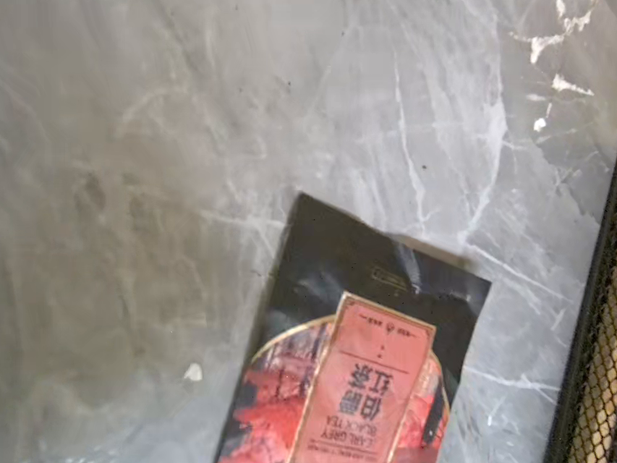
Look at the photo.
The point at 351,419 lies at roughly 0.145 meters from the camera.
From the point at 351,419 to the red tea bag located at 356,391 it is 0.008 meters.
The point at 231,233 lies at a distance from the point at 201,241 of about 0.008 meters.
